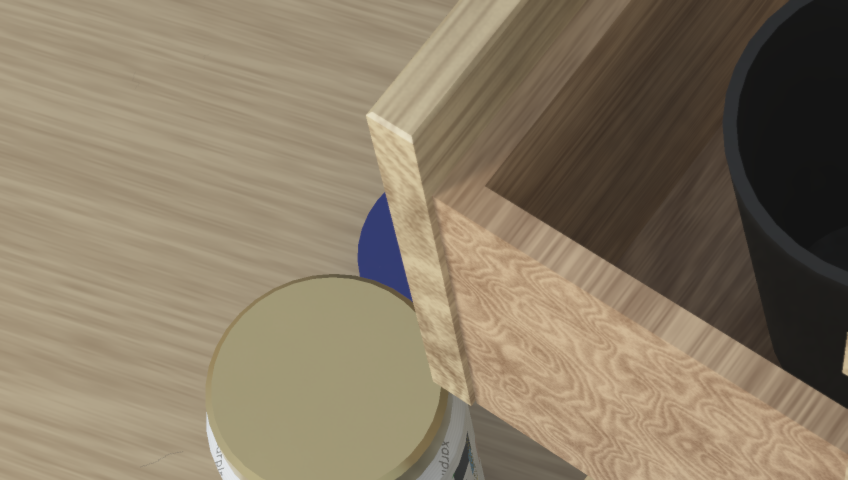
> How far away does the spot at (112,327) sit from the point where this was shot, in centimetres? Leave out the unit.
84.7
> How far away does the spot at (797,218) sit from the point where this was shot, in centimetres? Leave out the unit.
62.3
> How far away does the spot at (318,428) sit from the point where this was shot, in centimetres? Leave out the unit.
68.6
> How far away does the spot at (173,221) sit from the point where this was shot, in centimetres? Leave out the unit.
86.2
> How far away does the spot at (485,414) sit from the point where this was shot, in centimetres? Leave out the unit.
82.1
> How far away does the spot at (778,150) sit from the point where this was shot, in centimetres? Leave out the unit.
59.1
> The spot at (83,390) is less than 40 cm from camera, true? (Y/N)
N
